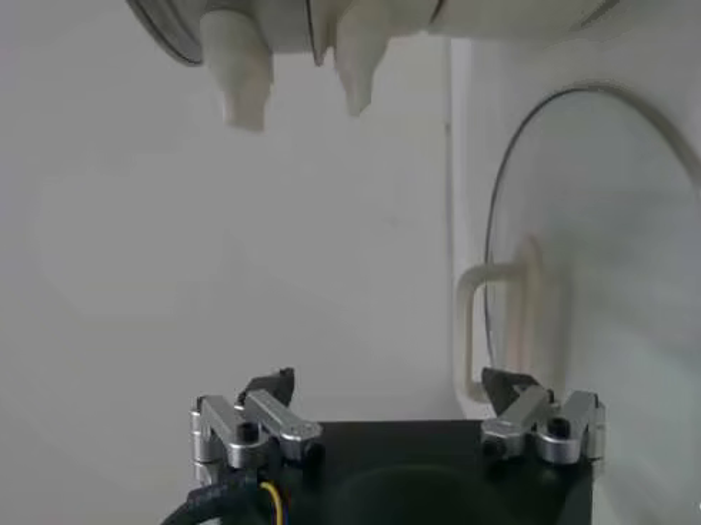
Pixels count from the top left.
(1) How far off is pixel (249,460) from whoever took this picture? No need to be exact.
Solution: 15 cm
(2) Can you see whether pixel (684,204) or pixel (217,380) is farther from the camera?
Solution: Pixel (217,380)
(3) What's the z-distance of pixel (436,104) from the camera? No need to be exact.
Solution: 55 cm
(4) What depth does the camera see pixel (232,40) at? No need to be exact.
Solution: 20 cm
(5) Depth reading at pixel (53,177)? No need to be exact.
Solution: 55 cm
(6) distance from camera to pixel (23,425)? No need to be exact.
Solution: 61 cm
